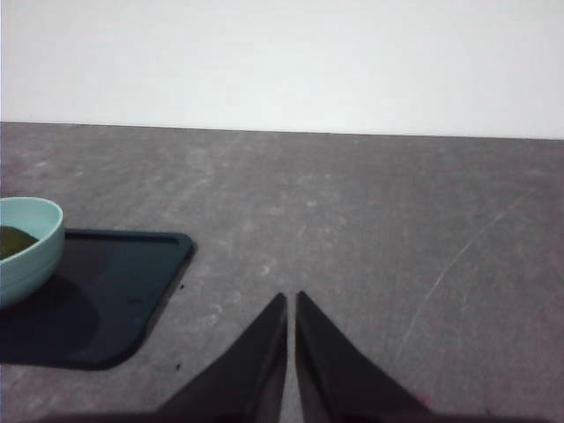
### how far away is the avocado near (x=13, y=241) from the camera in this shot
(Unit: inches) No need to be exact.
12 inches

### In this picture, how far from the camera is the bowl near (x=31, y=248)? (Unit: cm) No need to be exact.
29 centimetres

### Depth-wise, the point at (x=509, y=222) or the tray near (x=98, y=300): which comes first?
the tray near (x=98, y=300)

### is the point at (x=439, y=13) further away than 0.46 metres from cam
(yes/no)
yes

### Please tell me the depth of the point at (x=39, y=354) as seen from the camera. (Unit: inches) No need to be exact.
11 inches

